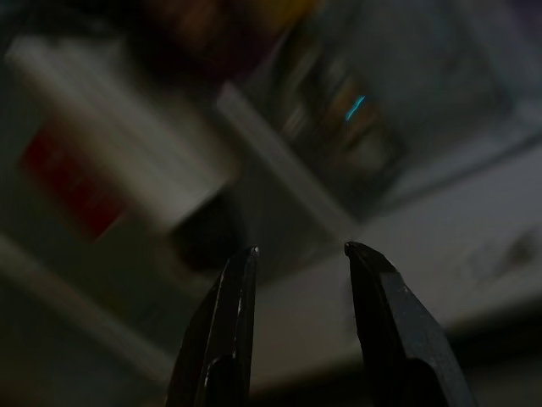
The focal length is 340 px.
**Tell me how far into the scene point column 479, row 337 sits, measured from the camera. (in millimetres) Number only.**
174

**Which sits further from the lens, point column 300, row 199 or point column 214, row 365?**
point column 300, row 199

**Give me the depth of point column 387, row 293. (in millimetres) Number only.**
79

**How far is point column 390, row 270 from where the picture was taken in millimetres? Number only.**
87

**Is the distance from the camera to point column 320, row 213 smaller than the distance from the camera to point column 428, row 354? Reply YES or NO.**
NO.

